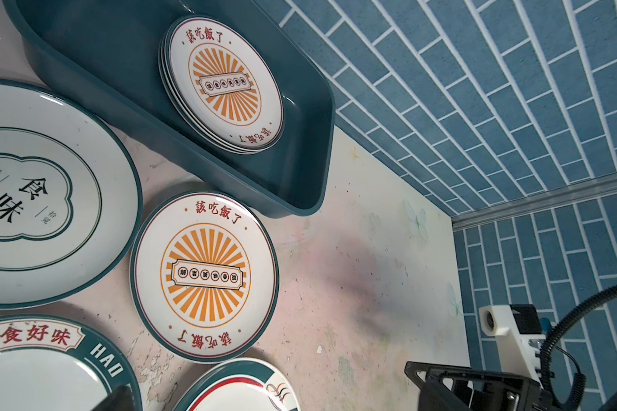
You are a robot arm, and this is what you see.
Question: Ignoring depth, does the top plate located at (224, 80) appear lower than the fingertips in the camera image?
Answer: No.

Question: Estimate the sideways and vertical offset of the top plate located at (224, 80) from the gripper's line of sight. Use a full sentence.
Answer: Lining up the fingers on the top plate located at (224, 80) means moving them 63 millimeters left and 81 millimeters up.

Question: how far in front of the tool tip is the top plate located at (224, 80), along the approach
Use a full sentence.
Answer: Counting only the direction the gripper points, the top plate located at (224, 80) is ahead of the jaw tips by 370 millimeters.

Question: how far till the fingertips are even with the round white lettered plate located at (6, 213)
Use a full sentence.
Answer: Projected onto the approach axis, the distance from the fingertips to the round white lettered plate located at (6, 213) comes to 163 millimeters.

